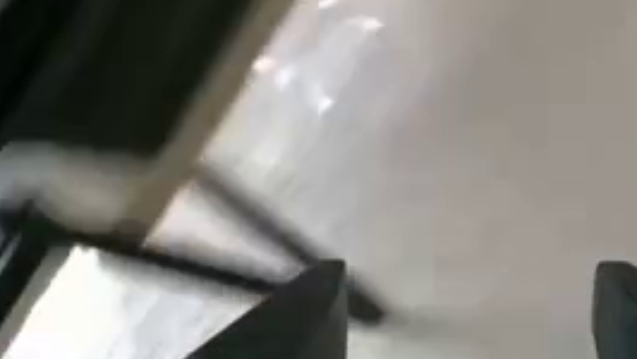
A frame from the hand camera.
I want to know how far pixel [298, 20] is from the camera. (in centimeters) 40.2
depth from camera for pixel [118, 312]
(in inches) 16.4
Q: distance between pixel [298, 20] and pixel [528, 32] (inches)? 5.0
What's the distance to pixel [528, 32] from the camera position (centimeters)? 32.4
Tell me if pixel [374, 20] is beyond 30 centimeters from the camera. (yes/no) Yes
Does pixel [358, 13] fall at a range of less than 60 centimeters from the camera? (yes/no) Yes
